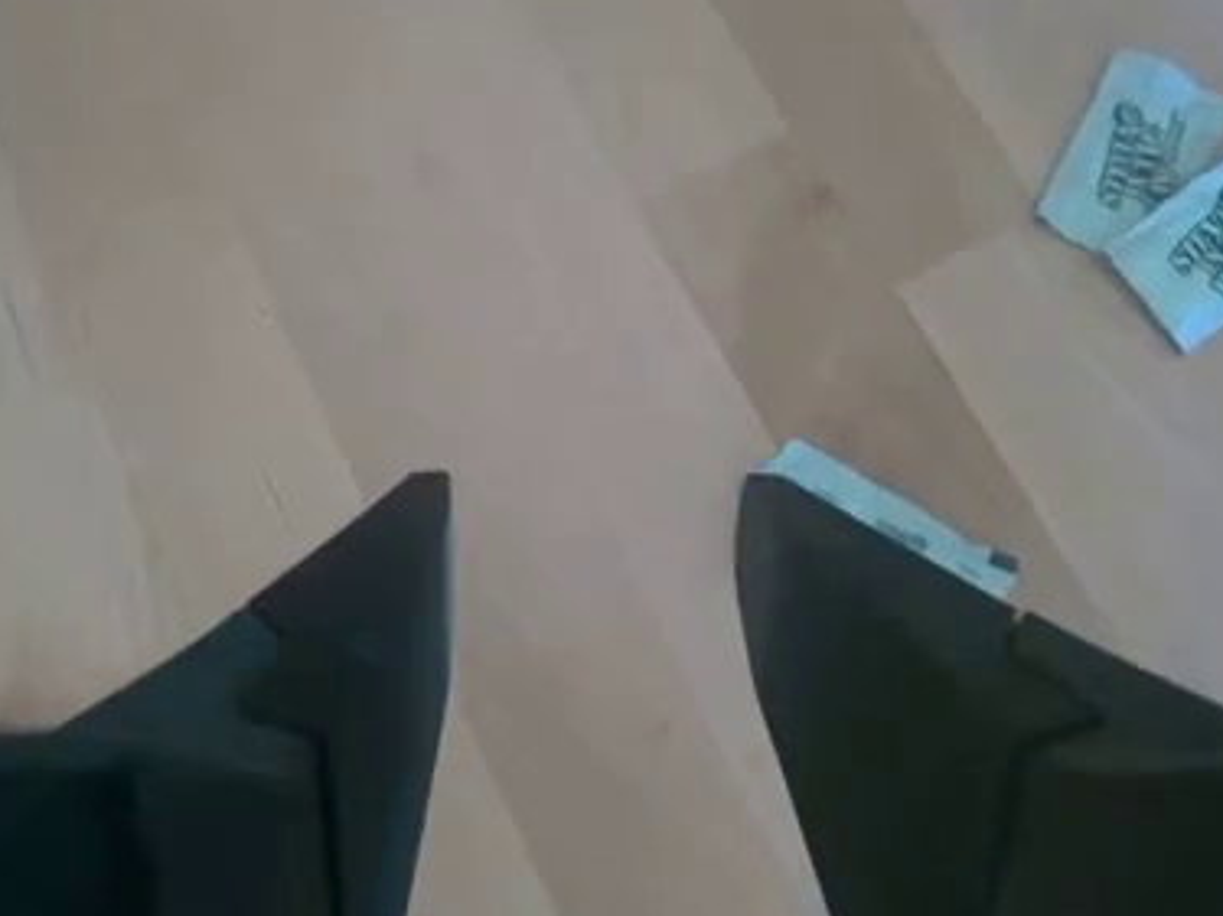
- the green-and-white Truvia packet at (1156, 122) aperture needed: 3.0 centimeters
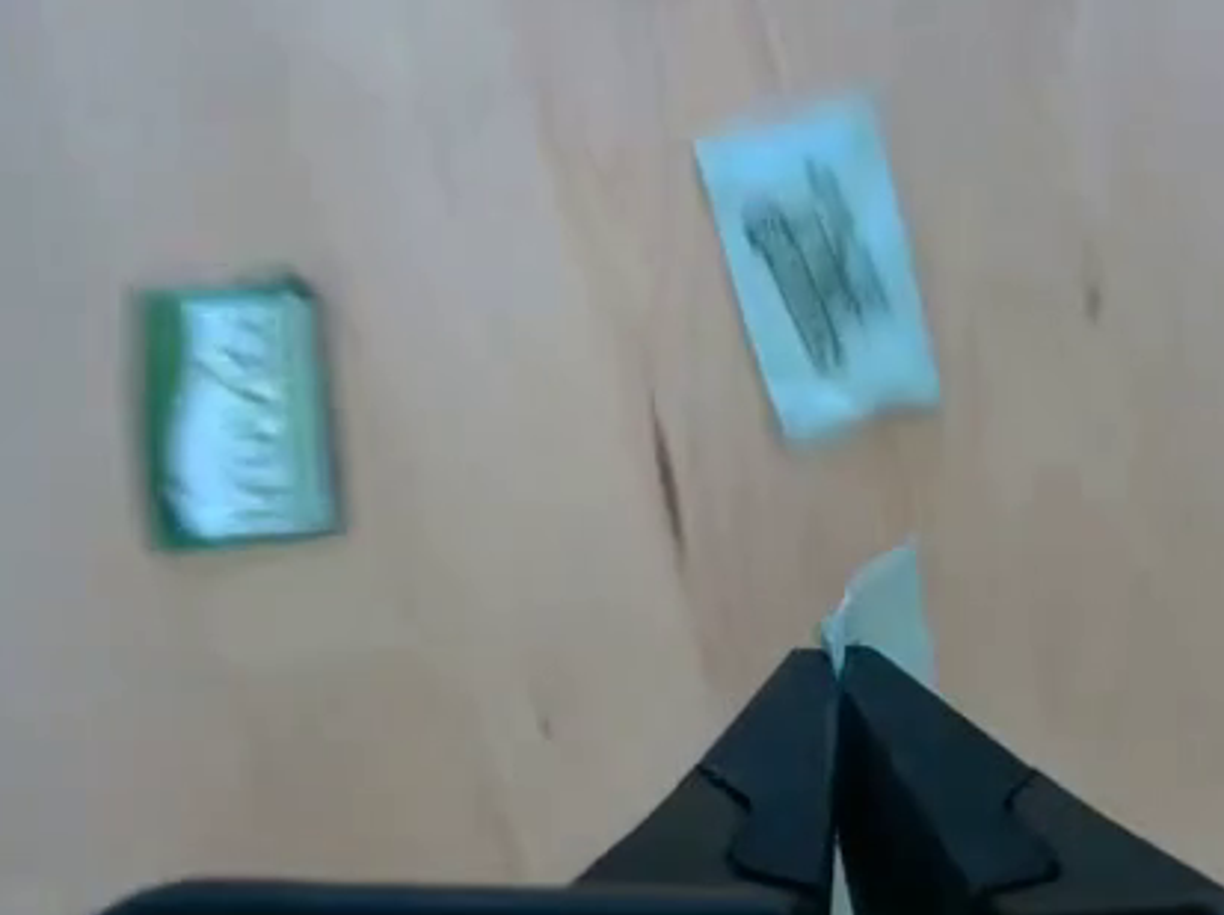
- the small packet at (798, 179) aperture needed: 3.5 centimeters
